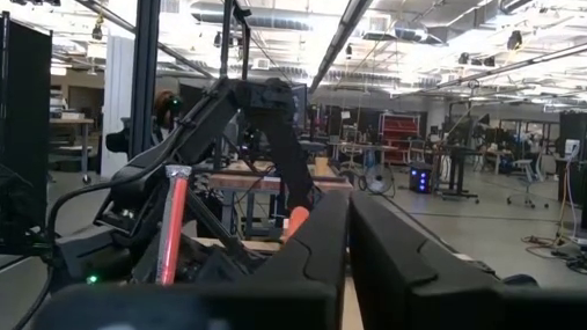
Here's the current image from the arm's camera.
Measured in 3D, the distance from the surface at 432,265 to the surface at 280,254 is 2.6 centimetres.
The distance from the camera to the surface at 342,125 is 470.1 centimetres.
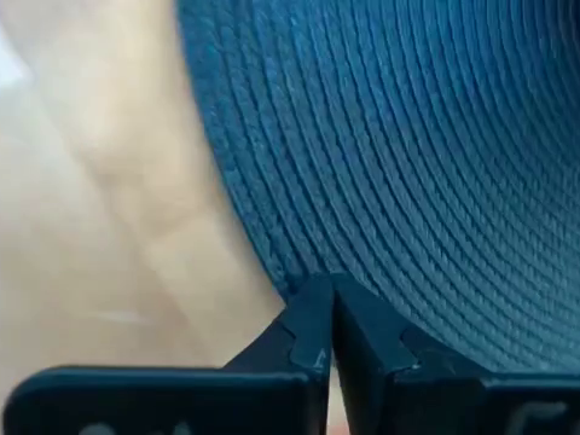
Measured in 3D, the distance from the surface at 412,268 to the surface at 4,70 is 12.1 centimetres.
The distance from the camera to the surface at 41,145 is 9.4 centimetres.
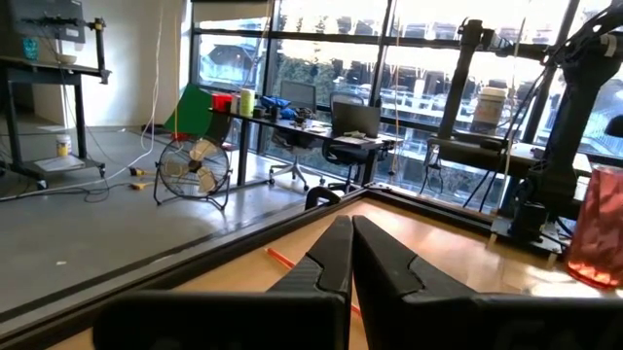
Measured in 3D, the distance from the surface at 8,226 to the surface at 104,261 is 77.5 centimetres.
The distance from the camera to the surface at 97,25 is 246.8 centimetres.
